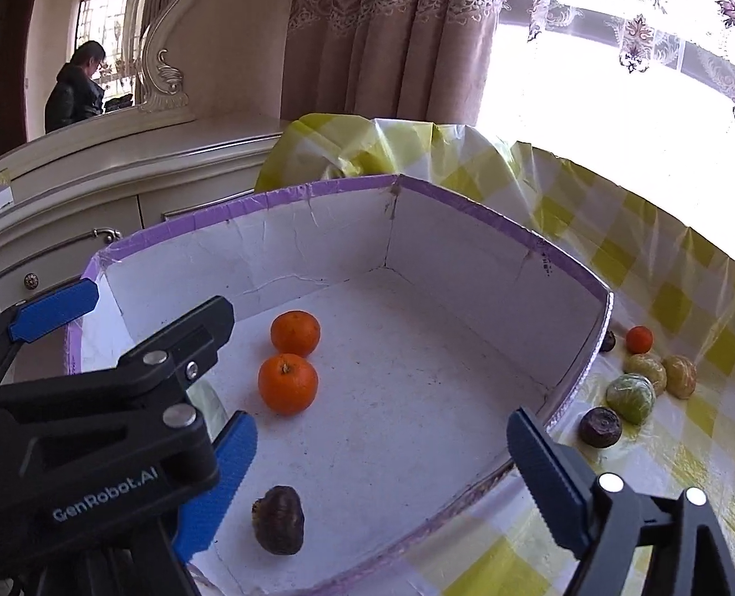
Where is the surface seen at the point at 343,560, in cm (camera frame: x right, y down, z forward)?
(-1.6, 15.5, 15.9)

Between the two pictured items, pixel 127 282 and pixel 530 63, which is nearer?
pixel 127 282

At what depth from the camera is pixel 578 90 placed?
442 millimetres

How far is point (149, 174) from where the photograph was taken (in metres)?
0.383

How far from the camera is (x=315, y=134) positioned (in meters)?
0.313

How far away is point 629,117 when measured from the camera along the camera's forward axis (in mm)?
389

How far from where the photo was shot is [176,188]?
0.442 metres

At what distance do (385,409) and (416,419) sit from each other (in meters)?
0.026

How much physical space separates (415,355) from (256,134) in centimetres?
45.4

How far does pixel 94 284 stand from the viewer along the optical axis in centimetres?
14.8

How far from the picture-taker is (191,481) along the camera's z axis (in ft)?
0.198

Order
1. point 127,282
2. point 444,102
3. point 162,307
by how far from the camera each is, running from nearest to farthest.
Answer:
1. point 127,282
2. point 162,307
3. point 444,102

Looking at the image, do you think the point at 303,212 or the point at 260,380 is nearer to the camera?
the point at 260,380

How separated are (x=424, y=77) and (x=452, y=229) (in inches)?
12.97

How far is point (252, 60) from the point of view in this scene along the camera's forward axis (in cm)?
74.2

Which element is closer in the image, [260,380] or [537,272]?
[260,380]

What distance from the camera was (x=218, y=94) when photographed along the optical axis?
29.49 inches

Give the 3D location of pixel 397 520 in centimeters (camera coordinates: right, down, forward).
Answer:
(1.8, 14.1, 18.4)

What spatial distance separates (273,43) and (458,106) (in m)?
0.641

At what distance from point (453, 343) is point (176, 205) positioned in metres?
0.448

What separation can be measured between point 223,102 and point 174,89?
154 millimetres

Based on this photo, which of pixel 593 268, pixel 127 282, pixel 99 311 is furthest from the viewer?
pixel 593 268

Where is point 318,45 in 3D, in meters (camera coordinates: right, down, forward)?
(-0.130, -0.633, 0.678)
